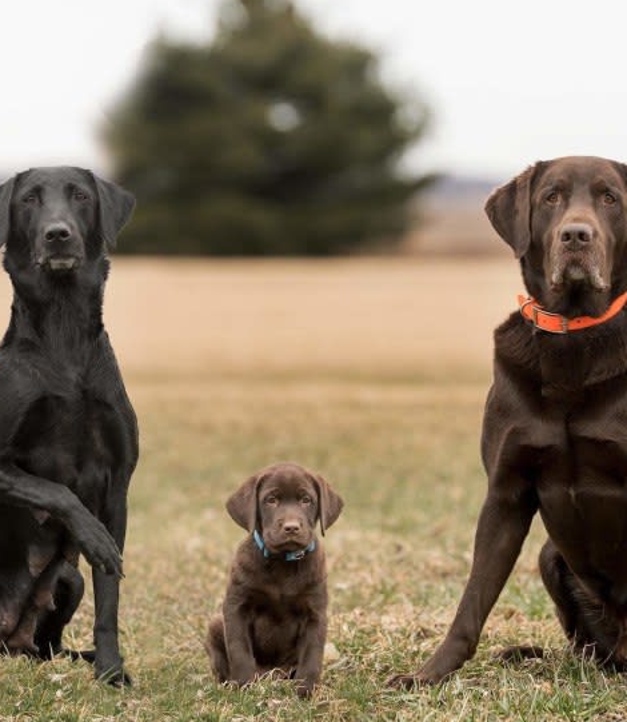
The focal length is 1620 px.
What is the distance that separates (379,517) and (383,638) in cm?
448

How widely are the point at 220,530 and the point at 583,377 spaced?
564 cm

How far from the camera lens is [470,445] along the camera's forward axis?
14907mm

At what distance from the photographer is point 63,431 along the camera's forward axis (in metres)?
6.12

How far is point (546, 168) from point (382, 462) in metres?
8.21

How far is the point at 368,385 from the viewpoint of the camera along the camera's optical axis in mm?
20361

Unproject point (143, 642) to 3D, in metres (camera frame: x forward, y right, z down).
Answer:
(7.33, -0.77, 1.27)

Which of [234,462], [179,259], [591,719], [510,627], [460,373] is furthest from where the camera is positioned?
[179,259]

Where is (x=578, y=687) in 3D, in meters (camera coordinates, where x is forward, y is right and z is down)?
(5.78, 0.95, 1.17)

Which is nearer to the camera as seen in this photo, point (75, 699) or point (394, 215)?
point (75, 699)

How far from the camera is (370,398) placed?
18.5 meters

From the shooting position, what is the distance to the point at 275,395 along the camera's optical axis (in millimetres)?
18652

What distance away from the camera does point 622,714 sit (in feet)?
17.8

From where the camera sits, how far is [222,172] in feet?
155

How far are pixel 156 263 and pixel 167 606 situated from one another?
3608 cm

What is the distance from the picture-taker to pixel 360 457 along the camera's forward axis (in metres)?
14.0

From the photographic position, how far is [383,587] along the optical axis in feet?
27.2

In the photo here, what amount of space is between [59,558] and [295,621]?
0.97m

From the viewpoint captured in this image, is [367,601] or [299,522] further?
[367,601]

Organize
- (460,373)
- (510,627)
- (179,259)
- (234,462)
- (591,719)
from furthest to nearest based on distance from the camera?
1. (179,259)
2. (460,373)
3. (234,462)
4. (510,627)
5. (591,719)

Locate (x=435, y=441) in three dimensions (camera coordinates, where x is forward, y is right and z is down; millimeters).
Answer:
(15081, 1140, 747)

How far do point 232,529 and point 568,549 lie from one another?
17.9 feet

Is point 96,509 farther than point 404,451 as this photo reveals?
No
